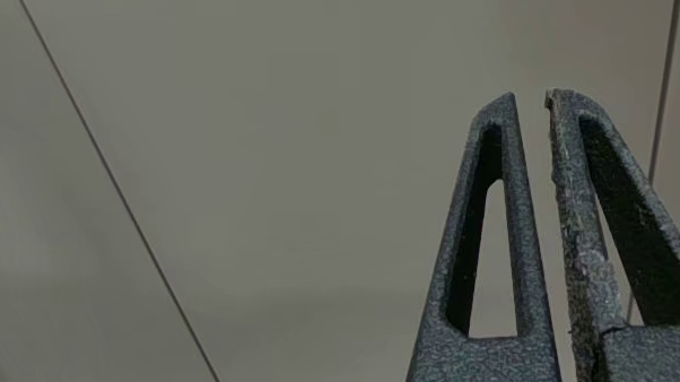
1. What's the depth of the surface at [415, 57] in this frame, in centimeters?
36.7
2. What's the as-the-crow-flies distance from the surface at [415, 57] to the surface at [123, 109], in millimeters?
155
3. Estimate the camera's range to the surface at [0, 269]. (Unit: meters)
0.501
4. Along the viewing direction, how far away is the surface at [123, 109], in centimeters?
40.6
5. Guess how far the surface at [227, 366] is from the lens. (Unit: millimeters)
563
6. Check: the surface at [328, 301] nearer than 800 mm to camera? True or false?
true
